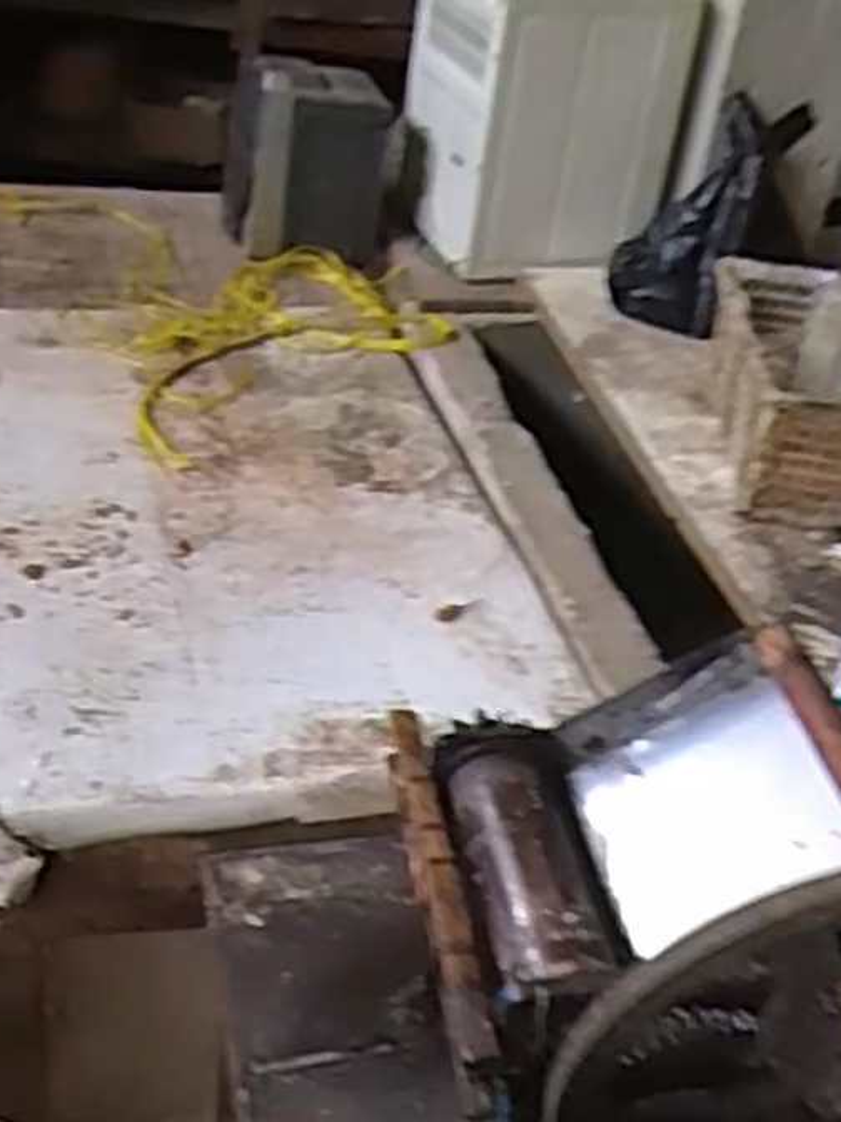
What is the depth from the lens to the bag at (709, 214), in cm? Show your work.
Opposite edges: (807, 102), (643, 323)
Actual size parallel to the image plane ≈ 37.8 cm
Size in the image = √((807 − 643)² + (323 − 102)²) = 275 px
Focal length ≈ 1250 px
Distance = focal length × actual size ÷ size in the image = 1250 × 37.8 ÷ 275 = 171.8 cm
